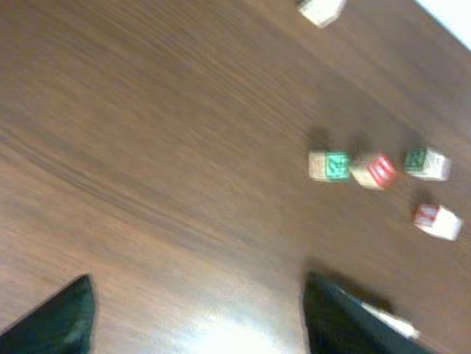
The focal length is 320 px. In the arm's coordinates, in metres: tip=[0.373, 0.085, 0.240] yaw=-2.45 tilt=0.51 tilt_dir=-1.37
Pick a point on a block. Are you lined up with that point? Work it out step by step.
Block: pixel (437, 220)
Going straight down, the gripper lands at: (139, 205)
Error right in the image: about 0.379 m
Error up in the image: about -0.023 m
Image right, in the arm's axes = (cos(yaw), sin(yaw)) = (cos(-2.45), sin(-2.45)) = (-0.770, -0.638)
Image up, in the arm's axes = (-sin(yaw), cos(yaw)) = (0.638, -0.770)
Move = error right * image right + error up * image up = 0.379 * (-0.770, -0.638) + (-0.023) * (0.638, -0.770) = (-0.307, -0.224) m
Target = tip + move = (0.373, 0.085) + (-0.307, -0.224) = (0.066, -0.139) m
Distance to move = sqrt((-0.307)^2 + (-0.224)^2) = 0.380 m
Lined up (within 0.02 m)? 0.380 >= 0.02, so no
